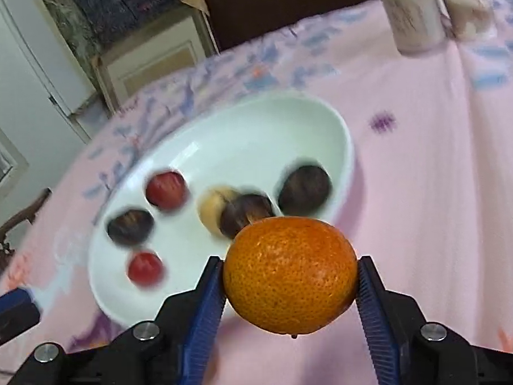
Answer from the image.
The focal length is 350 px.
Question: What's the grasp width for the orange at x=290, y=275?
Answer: I'd put it at 44 mm.

